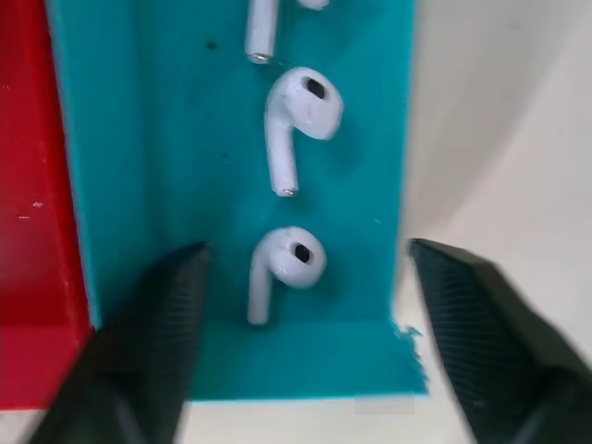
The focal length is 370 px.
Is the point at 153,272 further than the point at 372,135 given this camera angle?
No

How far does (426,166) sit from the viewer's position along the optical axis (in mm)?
113

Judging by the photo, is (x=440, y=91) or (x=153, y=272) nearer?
(x=153, y=272)

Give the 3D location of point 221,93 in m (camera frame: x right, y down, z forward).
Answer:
(-0.019, -0.035, 0.099)

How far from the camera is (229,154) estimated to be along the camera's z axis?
10.2 centimetres

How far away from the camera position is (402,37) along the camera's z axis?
9.6cm

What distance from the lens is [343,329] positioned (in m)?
0.111

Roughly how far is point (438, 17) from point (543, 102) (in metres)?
0.043

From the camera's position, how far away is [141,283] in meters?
0.077

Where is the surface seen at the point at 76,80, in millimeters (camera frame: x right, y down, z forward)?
(-39, -26, 66)

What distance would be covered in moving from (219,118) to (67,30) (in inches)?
1.63

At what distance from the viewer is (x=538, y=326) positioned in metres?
0.062

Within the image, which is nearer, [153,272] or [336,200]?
[153,272]

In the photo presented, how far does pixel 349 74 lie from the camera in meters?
0.098

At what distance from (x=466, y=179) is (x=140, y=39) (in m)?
0.104

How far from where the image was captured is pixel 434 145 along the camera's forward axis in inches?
4.42

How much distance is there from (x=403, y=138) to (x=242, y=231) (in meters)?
0.053

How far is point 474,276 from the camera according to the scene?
0.238ft

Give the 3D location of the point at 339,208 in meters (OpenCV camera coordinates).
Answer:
(0.015, -0.004, 0.108)

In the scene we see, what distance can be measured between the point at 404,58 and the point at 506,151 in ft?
0.153

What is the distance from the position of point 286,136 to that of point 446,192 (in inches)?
2.23
